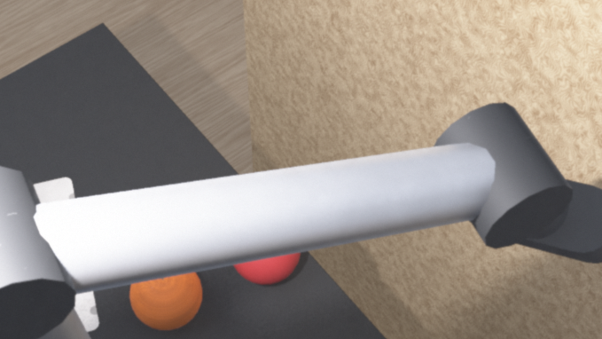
Find the depth of the surface at (x=163, y=305).
Answer: approximately 1110 mm
What's the camera's distance to the surface at (x=391, y=82)?
Answer: approximately 1341 mm
what is distance of the surface at (x=114, y=301) to the camera
Answer: approximately 1182 mm
Which is further into the scene, the surface at (x=363, y=183) or the surface at (x=108, y=97)?
Answer: the surface at (x=108, y=97)
please estimate depth for the surface at (x=494, y=193)
Answer: approximately 699 mm
What is the distance between the camera and the surface at (x=172, y=321)?
Answer: approximately 1121 mm
Taking depth into account, what's the distance between the surface at (x=363, y=183) and the surface at (x=494, y=193)?
Answer: approximately 99 mm
Could you tell me how far apart the surface at (x=163, y=305) and the surface at (x=172, y=321) really are?
Answer: approximately 23 mm
